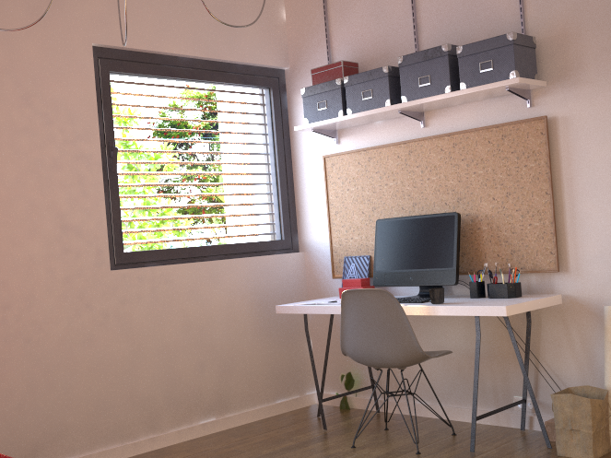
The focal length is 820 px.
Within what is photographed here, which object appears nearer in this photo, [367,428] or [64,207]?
[64,207]

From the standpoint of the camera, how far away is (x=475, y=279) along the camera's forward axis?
4.76m

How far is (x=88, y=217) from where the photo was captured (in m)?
4.50

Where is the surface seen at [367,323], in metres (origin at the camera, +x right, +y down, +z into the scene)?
(0.32, 0.50, 4.31)

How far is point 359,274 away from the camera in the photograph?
5257 mm

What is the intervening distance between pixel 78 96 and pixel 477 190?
7.55 feet

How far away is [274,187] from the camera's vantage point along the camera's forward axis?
222 inches

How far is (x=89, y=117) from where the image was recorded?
4.55 meters

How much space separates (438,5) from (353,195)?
4.19ft

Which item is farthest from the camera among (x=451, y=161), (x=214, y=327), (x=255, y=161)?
(x=255, y=161)

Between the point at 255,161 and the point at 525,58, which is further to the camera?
the point at 255,161

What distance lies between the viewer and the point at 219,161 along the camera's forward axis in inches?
209

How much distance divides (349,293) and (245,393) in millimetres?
1320

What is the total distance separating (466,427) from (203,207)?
2085 millimetres

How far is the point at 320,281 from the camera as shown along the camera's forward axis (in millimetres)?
5616

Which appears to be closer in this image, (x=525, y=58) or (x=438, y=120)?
(x=525, y=58)

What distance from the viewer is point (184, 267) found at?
4952 mm

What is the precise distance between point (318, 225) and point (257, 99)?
37.7 inches

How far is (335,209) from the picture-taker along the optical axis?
17.8 ft

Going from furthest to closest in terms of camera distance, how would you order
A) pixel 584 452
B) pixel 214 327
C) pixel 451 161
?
pixel 214 327
pixel 451 161
pixel 584 452

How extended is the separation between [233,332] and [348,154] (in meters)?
1.37

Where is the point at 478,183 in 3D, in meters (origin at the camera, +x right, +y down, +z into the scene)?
(0.98, -0.25, 4.66)

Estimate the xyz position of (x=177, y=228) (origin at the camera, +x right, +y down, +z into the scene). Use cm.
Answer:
(-79, -1, 502)
